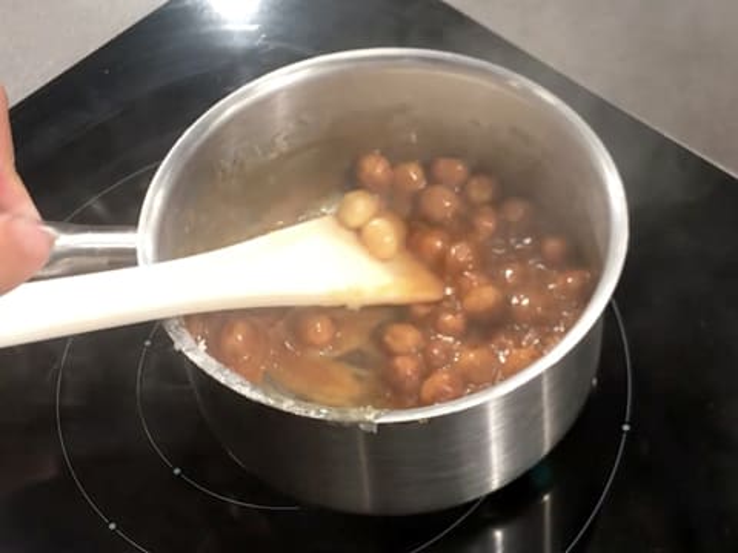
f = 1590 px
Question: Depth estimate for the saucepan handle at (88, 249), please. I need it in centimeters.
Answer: Approximately 51.5 cm.

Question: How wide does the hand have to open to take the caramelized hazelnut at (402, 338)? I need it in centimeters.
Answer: Around 1.5 cm across.

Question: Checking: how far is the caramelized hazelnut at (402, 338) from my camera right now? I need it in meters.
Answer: It's 0.535 m away.

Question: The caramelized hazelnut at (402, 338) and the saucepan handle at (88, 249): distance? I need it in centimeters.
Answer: Looks like 10.8 cm.

